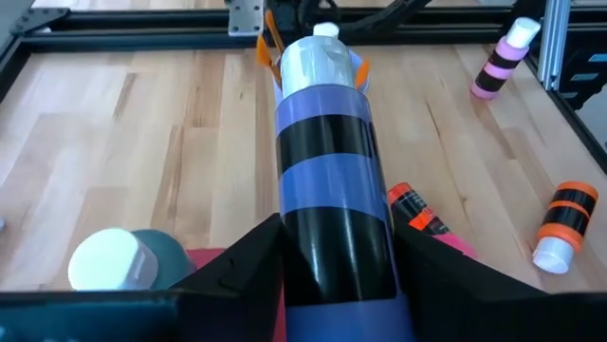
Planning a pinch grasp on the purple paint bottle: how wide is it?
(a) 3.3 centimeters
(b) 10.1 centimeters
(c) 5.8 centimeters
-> a
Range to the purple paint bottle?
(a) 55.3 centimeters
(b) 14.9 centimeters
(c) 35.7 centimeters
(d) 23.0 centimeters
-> c
